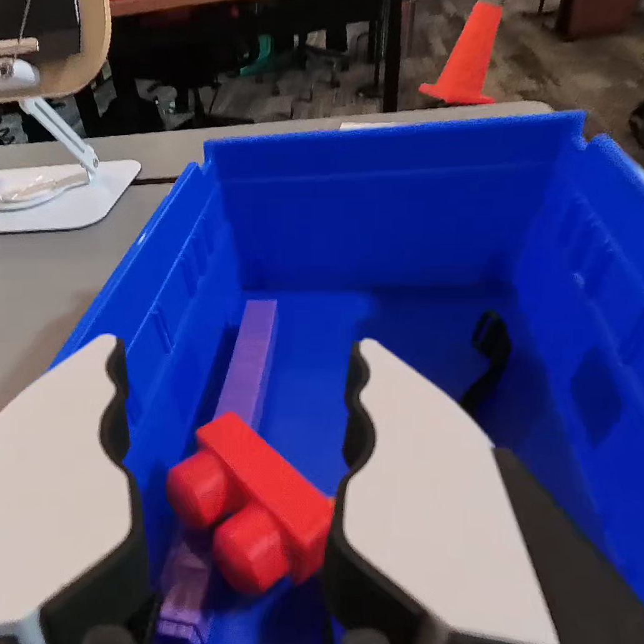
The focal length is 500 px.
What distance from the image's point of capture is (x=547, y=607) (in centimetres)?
6.8

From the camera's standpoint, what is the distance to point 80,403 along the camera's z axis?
0.305 feet

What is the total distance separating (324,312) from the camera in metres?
0.34

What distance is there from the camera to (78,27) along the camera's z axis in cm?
37.0

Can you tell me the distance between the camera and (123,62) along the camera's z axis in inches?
79.16

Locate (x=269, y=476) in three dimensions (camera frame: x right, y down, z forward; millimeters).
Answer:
(-23, 62, 193)

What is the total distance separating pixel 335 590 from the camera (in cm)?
7.4

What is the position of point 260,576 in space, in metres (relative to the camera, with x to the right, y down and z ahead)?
(-0.024, 0.092, 0.171)

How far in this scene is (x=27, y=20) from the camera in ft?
1.21

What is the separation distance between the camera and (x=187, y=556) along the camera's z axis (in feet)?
0.62
